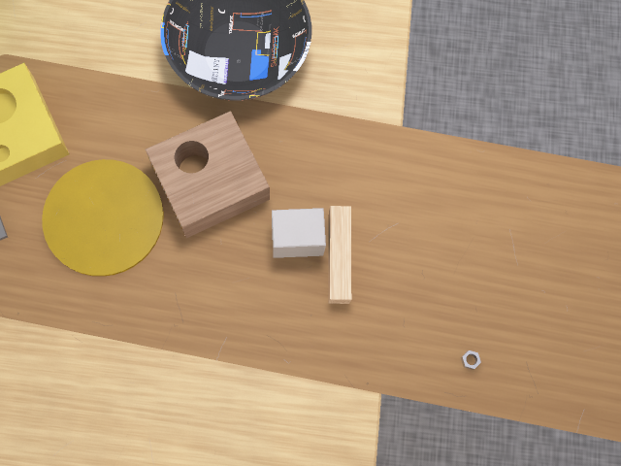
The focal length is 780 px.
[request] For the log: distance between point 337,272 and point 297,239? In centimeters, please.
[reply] 4.2
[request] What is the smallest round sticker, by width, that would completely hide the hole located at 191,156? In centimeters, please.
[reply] 2.8
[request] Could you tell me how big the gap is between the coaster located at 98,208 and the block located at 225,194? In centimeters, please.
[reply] 0.5
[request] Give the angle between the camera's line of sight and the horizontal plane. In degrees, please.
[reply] 75
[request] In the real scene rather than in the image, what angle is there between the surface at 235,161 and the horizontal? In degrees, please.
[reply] 0
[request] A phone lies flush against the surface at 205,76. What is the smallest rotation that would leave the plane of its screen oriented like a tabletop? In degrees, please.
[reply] 41
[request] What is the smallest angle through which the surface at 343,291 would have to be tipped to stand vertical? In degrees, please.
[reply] 90
